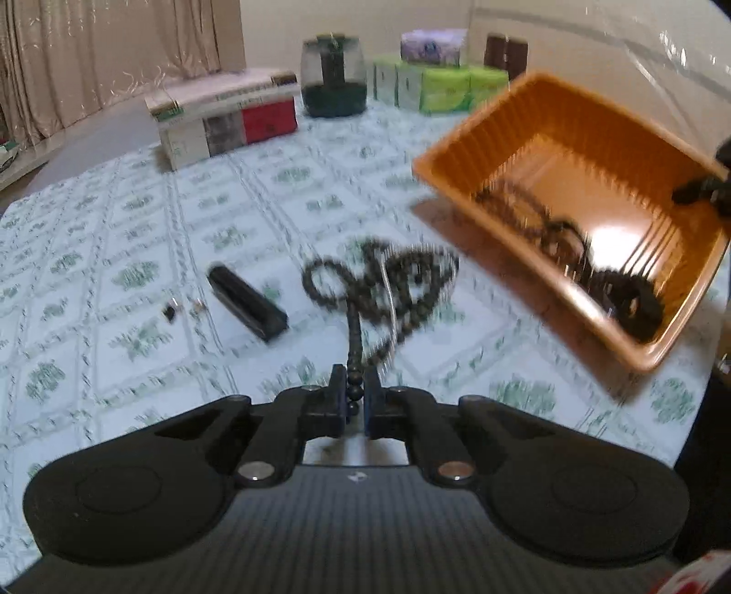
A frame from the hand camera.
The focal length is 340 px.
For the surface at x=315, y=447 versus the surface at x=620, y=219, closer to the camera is the surface at x=315, y=447.
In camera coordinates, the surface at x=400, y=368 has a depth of 7.7 inches.
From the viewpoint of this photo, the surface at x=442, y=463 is 2.4 inches away.
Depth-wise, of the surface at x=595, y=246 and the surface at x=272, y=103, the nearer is the surface at x=595, y=246.
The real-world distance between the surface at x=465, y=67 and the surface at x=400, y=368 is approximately 26.4 inches.
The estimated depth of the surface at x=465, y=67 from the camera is 22.7 inches.
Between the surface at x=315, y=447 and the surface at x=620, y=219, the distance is 12.3 inches.
